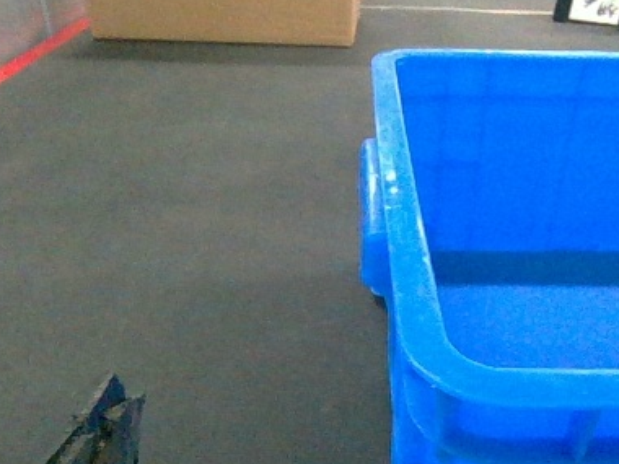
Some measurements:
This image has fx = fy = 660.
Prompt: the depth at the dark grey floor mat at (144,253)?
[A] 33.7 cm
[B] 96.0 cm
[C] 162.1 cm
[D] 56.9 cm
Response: D

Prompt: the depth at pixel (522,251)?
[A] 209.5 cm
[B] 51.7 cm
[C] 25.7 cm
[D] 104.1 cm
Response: B

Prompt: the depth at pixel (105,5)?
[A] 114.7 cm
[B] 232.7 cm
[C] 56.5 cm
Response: A

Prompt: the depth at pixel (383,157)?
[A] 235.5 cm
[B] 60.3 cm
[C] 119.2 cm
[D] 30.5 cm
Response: D

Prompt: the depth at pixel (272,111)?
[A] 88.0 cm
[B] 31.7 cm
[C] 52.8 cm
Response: A

